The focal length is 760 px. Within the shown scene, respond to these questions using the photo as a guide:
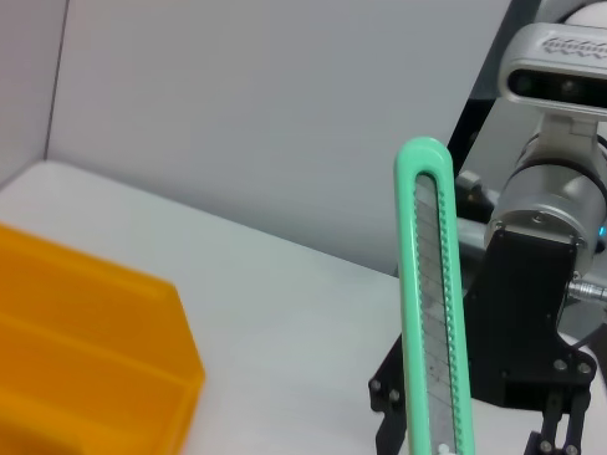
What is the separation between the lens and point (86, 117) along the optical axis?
2.547ft

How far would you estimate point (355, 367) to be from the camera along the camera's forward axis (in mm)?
644

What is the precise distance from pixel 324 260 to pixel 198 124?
19.0cm

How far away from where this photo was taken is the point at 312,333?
2.184ft

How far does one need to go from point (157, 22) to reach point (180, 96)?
75 mm

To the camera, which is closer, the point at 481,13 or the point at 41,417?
the point at 41,417

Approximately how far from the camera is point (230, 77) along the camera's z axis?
2.454 feet

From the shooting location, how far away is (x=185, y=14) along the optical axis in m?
0.723

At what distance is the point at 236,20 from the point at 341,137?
15.5 centimetres

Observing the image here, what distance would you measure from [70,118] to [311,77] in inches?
10.06

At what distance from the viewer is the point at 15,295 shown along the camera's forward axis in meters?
0.468

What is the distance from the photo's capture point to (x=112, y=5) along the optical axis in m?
0.723

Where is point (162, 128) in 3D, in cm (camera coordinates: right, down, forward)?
(-14.6, -10.3, 77.6)

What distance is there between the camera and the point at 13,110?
2.268 ft

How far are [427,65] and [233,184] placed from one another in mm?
231

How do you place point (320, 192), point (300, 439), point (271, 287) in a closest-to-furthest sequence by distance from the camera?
1. point (300, 439)
2. point (271, 287)
3. point (320, 192)

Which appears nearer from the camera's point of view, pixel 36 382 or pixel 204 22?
pixel 36 382

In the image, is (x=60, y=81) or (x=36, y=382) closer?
(x=36, y=382)

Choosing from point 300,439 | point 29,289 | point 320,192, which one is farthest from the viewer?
point 320,192

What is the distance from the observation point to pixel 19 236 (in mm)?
457

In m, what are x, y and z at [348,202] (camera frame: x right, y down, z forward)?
(0.048, -0.027, 0.799)

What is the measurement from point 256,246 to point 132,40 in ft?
0.783

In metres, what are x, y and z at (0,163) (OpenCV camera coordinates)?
(-0.286, -0.061, 0.705)
